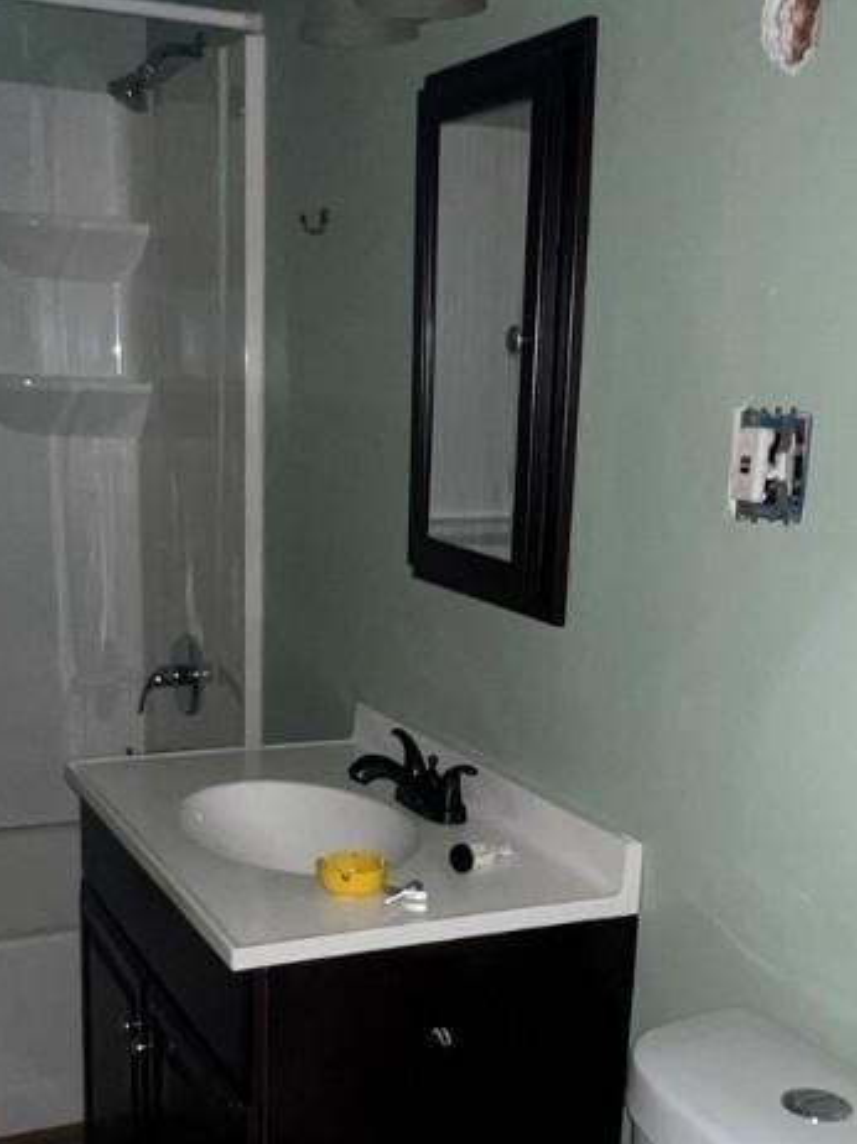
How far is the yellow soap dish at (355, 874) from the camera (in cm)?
164.0
